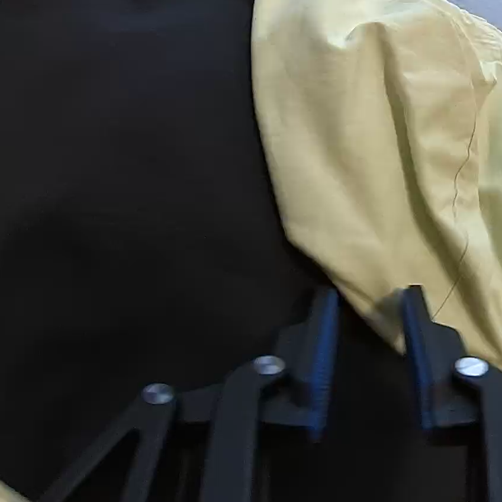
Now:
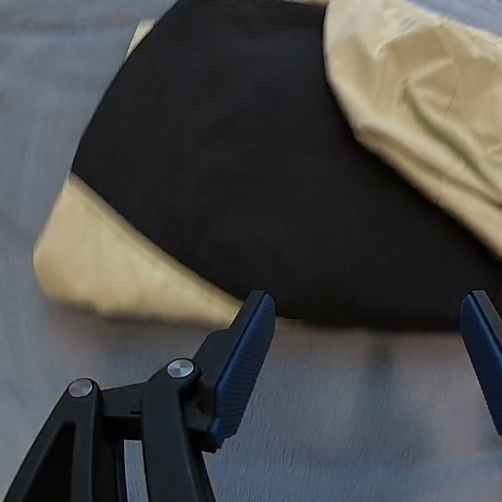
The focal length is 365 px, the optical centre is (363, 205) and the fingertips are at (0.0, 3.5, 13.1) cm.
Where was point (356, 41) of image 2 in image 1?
[309, 21]
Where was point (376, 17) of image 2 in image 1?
out of view
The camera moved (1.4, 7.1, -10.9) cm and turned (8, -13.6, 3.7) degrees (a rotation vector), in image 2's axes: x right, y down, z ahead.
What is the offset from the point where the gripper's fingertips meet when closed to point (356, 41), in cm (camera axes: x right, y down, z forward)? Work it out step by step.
In image 1: (309, 21)
Lens distortion: too large to triangulate
Depth ~ 25.3 cm
Right of the camera ~ -0.5 cm
Down from the camera ~ -12.2 cm
From the fingertips = (right, down, depth) - fingertips = (-0.5, -12.2, 25.3) - (0.0, 3.5, 13.1) = (-0.5, -15.7, 12.2) cm
Between the fingers? no
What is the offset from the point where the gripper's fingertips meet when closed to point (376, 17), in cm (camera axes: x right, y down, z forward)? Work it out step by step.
In image 1: out of view, so can't triangulate
Depth ~ 27.2 cm
Right of the camera ~ 1.1 cm
Down from the camera ~ -15.5 cm
From the fingertips = (right, down, depth) - fingertips = (1.1, -15.5, 27.2) - (0.0, 3.5, 13.1) = (1.1, -19.0, 14.1) cm
Between the fingers? no
